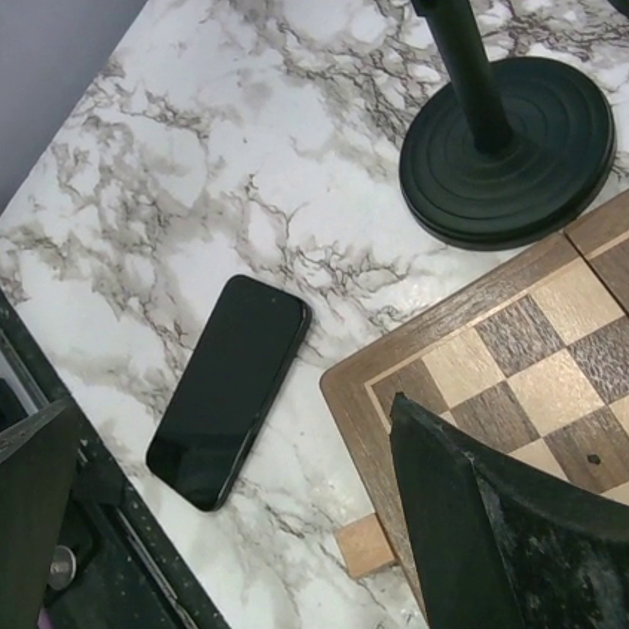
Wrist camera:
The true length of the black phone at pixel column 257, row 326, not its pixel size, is 144 millimetres.
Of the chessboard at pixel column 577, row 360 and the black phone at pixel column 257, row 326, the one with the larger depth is the black phone.
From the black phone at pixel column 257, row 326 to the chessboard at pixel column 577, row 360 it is 185 millimetres.
